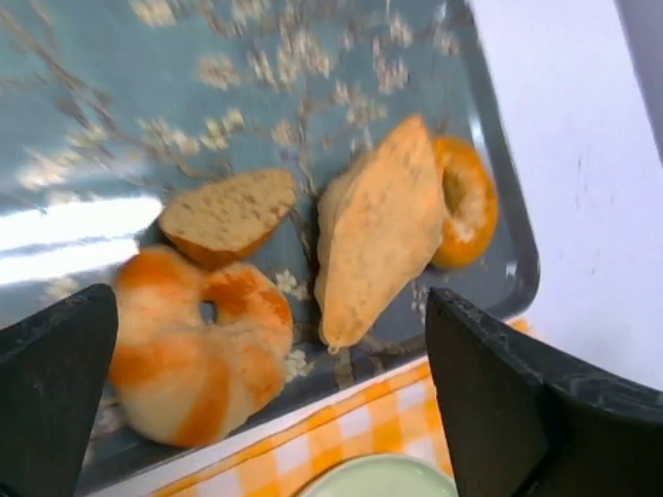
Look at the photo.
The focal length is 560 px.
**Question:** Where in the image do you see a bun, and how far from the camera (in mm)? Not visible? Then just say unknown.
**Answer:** <194, 345>, 282 millimetres

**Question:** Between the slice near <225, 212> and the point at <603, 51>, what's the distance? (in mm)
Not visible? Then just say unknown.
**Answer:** Approximately 532 millimetres.

